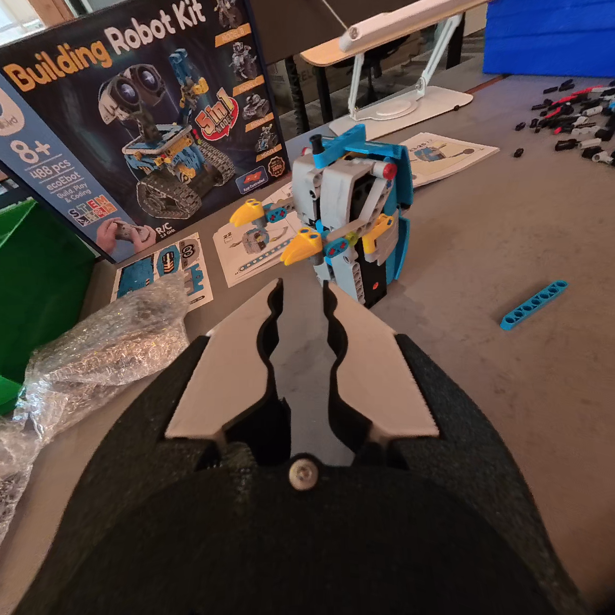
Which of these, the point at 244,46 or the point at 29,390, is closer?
the point at 29,390

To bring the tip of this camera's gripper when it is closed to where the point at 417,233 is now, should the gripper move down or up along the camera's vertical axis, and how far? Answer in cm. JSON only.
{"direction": "up", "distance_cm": 6.1}

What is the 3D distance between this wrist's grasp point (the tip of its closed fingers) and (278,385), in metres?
0.09

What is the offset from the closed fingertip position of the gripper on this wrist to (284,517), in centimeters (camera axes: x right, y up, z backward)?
(-0.4, -5.2, 10.7)

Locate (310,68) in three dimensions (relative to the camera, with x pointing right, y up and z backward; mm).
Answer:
(39, 2782, -2998)

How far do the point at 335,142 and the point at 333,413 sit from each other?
0.15 meters

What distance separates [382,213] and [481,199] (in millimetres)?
180

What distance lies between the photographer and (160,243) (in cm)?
40.1

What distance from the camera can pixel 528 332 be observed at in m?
0.17

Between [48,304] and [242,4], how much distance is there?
0.40 meters

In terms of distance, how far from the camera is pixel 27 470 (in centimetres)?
19.4

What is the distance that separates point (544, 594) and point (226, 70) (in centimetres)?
45.7

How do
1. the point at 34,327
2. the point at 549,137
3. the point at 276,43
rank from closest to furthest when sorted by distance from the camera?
the point at 34,327 → the point at 549,137 → the point at 276,43

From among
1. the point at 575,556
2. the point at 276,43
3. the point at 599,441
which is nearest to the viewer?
the point at 575,556

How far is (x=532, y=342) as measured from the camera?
168mm

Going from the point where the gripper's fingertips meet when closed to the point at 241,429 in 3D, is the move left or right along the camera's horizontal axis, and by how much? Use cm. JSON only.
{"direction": "left", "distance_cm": 1.7}

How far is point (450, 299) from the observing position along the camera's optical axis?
0.670ft

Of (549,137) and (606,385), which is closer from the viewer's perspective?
(606,385)

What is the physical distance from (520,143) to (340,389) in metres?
0.42

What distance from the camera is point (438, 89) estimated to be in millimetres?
503

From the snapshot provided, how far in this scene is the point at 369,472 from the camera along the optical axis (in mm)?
52

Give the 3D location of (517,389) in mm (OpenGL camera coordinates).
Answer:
(125, -49, -154)

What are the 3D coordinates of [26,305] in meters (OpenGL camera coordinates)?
(-0.280, 0.002, -0.258)

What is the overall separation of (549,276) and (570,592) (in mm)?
218

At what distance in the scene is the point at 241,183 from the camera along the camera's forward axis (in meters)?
0.41

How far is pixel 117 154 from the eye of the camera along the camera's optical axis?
314 mm

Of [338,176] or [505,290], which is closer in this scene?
[338,176]
